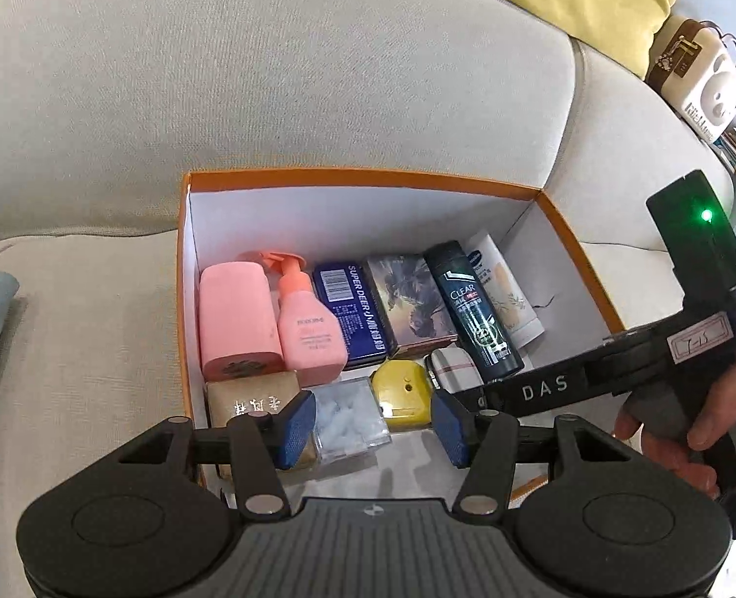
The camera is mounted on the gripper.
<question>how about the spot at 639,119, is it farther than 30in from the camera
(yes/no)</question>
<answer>No.</answer>
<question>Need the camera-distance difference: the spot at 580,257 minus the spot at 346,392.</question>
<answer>1.6in.</answer>
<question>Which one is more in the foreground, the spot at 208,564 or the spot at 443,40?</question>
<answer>The spot at 208,564.</answer>
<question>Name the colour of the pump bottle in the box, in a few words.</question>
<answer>Pink, with a coral pump</answer>
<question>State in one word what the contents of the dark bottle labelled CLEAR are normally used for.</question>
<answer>Haircare</answer>
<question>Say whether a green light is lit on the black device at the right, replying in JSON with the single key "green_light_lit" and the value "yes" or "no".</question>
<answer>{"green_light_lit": "yes"}</answer>
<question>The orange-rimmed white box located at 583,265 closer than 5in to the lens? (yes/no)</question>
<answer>No.</answer>
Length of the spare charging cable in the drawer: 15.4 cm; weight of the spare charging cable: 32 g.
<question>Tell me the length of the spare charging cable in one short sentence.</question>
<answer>The spare charging cable is 15.4 cm long.</answer>
